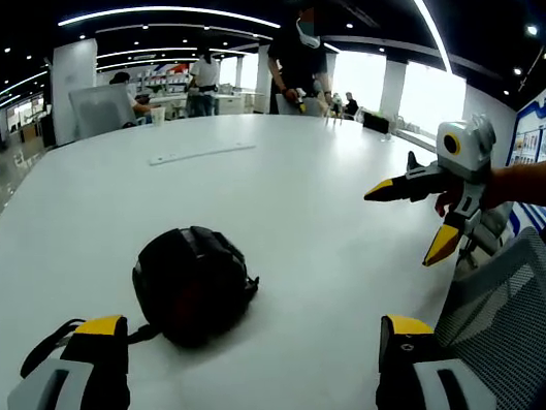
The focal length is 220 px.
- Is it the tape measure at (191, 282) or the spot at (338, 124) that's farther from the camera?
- The spot at (338, 124) is further away.
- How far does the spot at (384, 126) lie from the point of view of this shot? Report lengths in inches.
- Approximately 60.3 in.
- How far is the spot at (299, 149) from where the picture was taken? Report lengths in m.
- Somewhere near 0.680 m.
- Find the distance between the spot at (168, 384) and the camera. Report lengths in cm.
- Approximately 10.9 cm.
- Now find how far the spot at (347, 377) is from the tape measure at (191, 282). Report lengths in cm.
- About 15.4 cm, straight-line.
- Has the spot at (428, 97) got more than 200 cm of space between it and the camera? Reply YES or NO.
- YES
